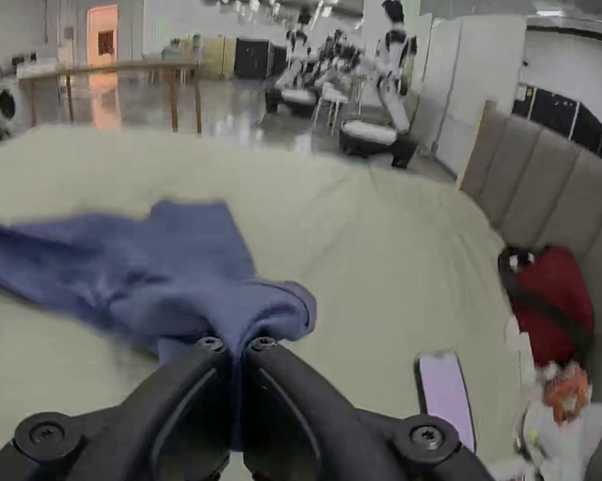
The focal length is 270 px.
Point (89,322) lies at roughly 0.27 m from the camera.
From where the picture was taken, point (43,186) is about 0.46 m away.
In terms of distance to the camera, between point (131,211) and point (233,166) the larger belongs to point (233,166).
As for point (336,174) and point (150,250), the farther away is point (336,174).
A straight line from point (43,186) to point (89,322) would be 0.50 m long.
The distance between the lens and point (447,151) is 2.69 m.
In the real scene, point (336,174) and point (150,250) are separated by 0.62 m, point to point.
